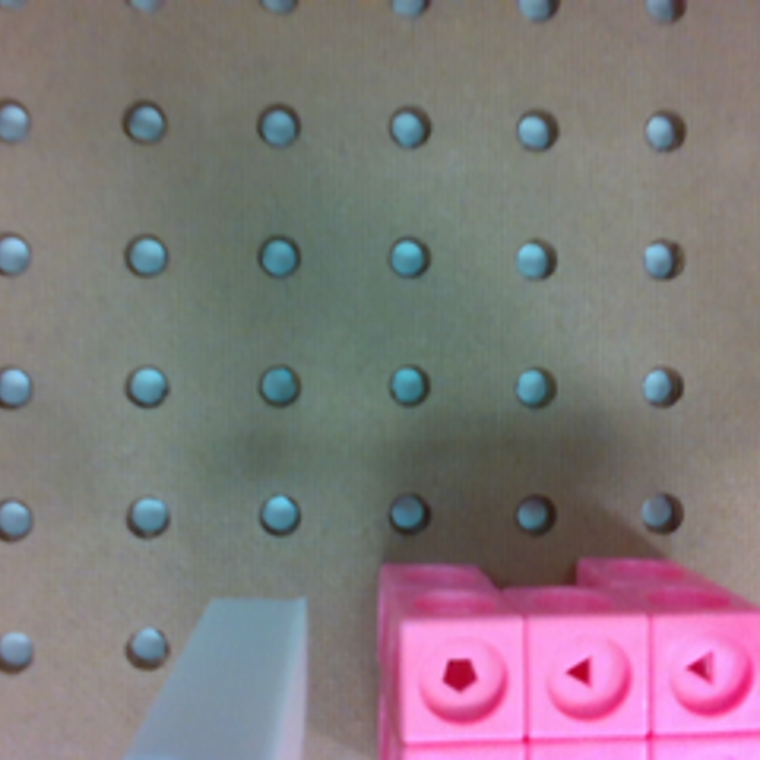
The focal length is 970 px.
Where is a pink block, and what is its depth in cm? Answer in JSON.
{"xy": [587, 638], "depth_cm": 14.5}
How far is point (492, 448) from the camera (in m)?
0.180
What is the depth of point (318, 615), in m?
0.179
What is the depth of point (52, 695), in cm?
17.6
